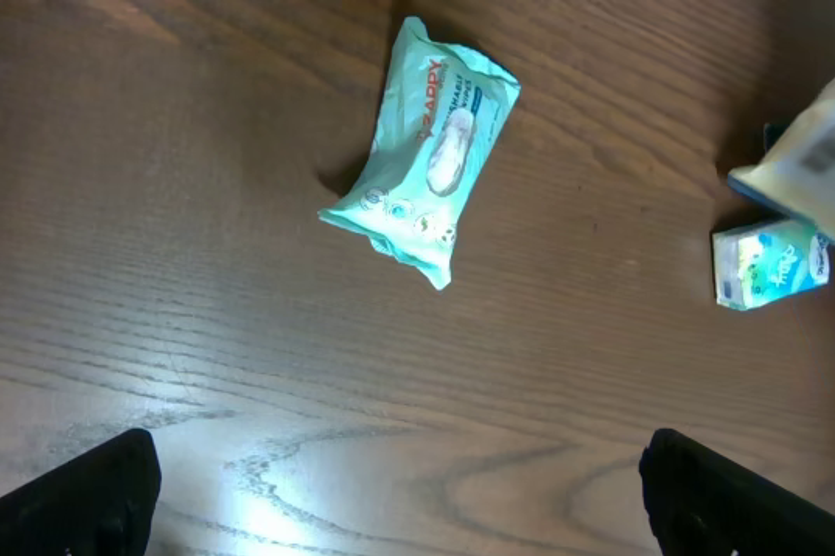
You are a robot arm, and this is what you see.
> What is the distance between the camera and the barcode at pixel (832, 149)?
About 10.6 inches from the camera.
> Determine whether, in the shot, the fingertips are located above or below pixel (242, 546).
The fingertips appear above pixel (242, 546) in the shot.
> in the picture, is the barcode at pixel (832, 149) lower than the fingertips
No.
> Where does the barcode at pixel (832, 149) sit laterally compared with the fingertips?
Probably 9.3 inches right.
